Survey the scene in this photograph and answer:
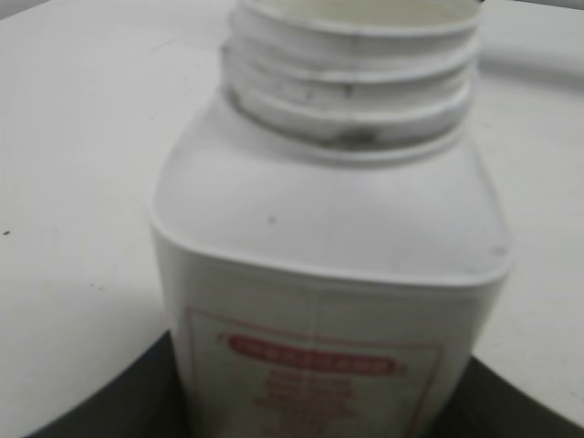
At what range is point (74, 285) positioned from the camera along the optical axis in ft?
0.576

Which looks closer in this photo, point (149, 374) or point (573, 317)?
point (149, 374)

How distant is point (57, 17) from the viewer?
0.428 meters

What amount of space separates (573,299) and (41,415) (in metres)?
0.198

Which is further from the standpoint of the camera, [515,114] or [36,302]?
[515,114]

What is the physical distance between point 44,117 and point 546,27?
1.675 feet

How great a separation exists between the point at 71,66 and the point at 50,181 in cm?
15.3

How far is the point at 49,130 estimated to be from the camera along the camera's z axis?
26.5cm

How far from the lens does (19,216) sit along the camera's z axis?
0.204 m

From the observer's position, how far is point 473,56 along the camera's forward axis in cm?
39.7

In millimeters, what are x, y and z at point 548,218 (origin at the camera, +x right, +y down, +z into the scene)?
(130, 7, 229)

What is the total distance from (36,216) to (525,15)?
1.844 feet

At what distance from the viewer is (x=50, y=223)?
0.202 meters

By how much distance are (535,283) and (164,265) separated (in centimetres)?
15.4

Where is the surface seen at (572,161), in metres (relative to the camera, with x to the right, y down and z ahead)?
(0.171, -0.026, 0.276)

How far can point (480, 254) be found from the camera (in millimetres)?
201

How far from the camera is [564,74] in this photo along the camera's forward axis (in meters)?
0.392

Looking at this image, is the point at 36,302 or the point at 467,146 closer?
the point at 36,302

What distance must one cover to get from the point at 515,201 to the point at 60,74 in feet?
1.026

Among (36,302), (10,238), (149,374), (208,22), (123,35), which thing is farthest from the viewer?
(208,22)

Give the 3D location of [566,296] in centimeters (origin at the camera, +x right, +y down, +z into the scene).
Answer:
(11.3, 3.8, 18.7)

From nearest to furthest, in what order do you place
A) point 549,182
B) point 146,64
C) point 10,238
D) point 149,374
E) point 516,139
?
point 149,374, point 10,238, point 549,182, point 516,139, point 146,64

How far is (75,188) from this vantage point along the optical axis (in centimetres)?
22.4
